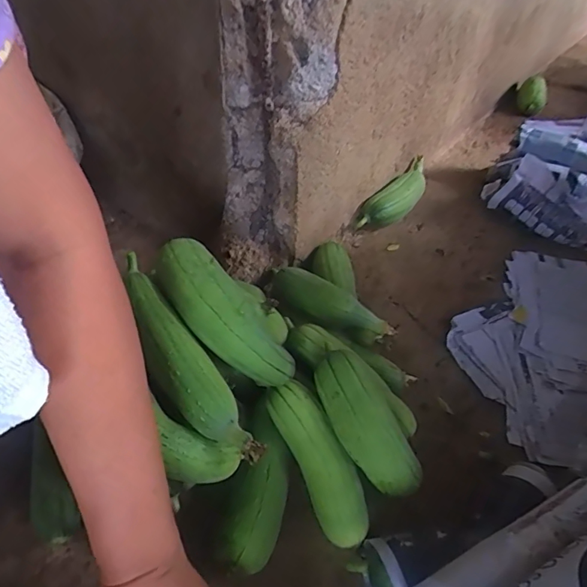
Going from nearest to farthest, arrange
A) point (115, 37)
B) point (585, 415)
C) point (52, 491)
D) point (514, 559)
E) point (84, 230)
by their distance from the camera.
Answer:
point (84, 230) → point (514, 559) → point (52, 491) → point (585, 415) → point (115, 37)

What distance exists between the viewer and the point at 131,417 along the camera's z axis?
0.301 meters

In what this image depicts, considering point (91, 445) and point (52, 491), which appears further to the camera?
point (52, 491)

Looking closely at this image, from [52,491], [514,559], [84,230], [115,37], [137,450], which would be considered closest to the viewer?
[84,230]

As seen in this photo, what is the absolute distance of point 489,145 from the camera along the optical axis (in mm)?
1067

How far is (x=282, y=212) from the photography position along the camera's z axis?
0.615 m

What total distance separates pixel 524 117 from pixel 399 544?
3.814ft

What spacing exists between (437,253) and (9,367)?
67.1cm

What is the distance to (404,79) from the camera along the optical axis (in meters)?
0.710

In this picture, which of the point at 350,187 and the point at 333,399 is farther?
the point at 350,187

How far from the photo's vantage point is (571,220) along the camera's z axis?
0.775 metres

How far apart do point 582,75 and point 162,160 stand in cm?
174.5

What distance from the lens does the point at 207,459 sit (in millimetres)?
382

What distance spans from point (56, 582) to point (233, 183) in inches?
18.74

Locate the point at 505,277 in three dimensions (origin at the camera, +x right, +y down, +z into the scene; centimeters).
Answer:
(32.9, -2.5, 71.6)

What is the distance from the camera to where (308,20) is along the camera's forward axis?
1.665ft

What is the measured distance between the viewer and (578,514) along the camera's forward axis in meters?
0.386

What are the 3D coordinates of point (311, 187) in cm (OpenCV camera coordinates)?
(2.3, -14.0, 60.8)

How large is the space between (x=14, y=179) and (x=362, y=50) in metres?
0.478

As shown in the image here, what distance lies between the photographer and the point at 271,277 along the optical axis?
2.080 ft

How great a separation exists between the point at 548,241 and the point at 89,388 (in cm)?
76.7

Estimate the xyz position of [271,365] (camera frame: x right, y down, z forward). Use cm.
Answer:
(-2.0, 6.5, 42.2)

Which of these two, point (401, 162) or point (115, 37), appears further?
point (401, 162)
